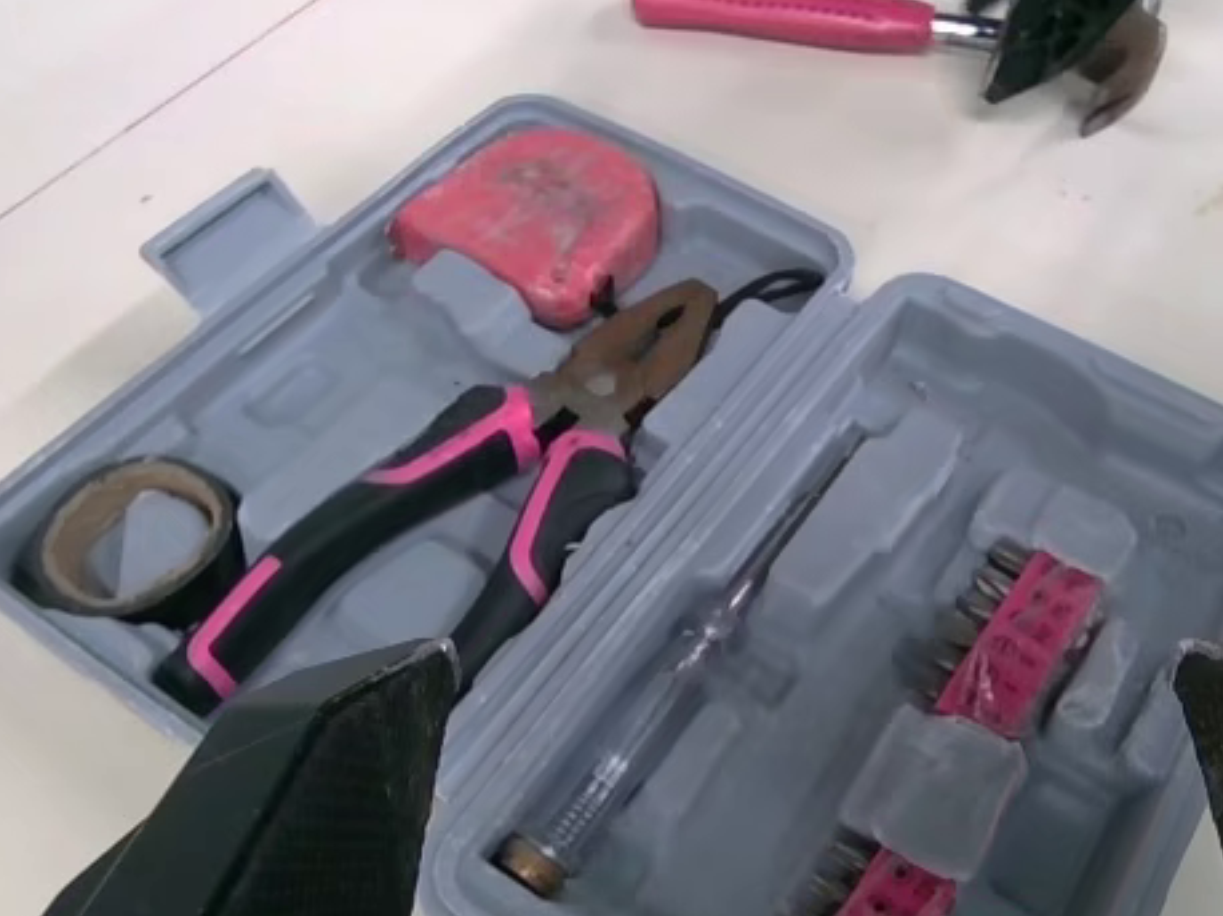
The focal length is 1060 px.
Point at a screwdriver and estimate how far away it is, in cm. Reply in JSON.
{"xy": [551, 847], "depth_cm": 20.0}
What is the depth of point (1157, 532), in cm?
24.8
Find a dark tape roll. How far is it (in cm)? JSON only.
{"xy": [54, 562], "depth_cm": 22.5}
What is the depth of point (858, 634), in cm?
23.1
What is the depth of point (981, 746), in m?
0.211
